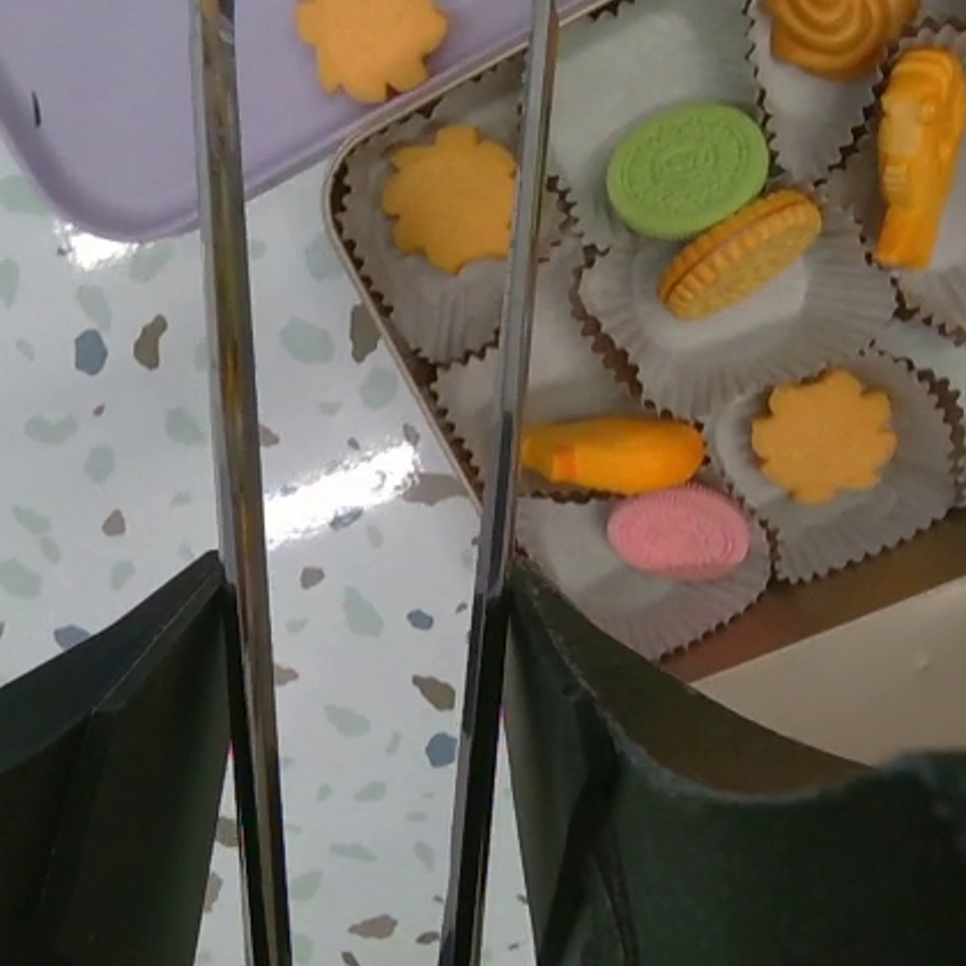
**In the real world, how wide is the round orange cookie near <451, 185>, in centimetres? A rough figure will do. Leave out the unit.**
4

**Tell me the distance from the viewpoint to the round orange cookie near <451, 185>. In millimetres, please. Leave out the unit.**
264

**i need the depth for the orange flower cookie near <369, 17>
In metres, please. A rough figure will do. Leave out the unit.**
0.25

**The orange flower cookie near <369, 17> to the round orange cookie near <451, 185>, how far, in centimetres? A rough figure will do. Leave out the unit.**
5

